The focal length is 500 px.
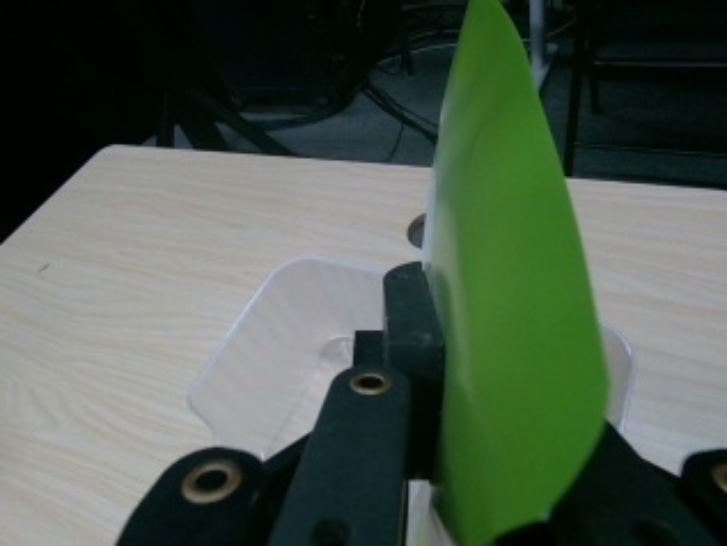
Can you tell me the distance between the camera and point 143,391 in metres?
0.438

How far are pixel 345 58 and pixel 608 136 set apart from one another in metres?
0.980

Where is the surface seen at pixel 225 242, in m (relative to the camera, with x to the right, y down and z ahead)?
(-0.146, -0.033, 0.536)

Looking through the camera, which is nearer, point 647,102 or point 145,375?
point 145,375

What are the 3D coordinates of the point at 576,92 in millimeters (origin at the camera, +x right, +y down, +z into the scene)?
(463, -392, 1064)

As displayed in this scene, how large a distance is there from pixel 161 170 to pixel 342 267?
428 millimetres

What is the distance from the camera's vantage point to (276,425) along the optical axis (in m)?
0.378

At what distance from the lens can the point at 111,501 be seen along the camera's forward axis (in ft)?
1.249

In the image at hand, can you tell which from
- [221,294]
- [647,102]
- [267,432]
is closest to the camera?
[267,432]

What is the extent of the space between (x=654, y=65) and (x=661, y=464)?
874mm

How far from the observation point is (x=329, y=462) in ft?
0.192

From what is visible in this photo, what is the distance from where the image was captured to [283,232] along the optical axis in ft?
1.708

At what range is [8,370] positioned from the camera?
19.76 inches

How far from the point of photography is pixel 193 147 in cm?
178.7

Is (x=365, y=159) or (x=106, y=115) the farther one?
(x=365, y=159)

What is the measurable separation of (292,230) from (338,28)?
4.945 feet

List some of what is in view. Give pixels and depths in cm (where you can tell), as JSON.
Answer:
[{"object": "tray", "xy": [274, 352], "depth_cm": 36.7}, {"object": "table", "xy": [124, 297], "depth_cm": 52.3}, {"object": "pouch", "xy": [510, 331]}]

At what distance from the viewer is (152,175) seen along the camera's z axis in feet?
2.163
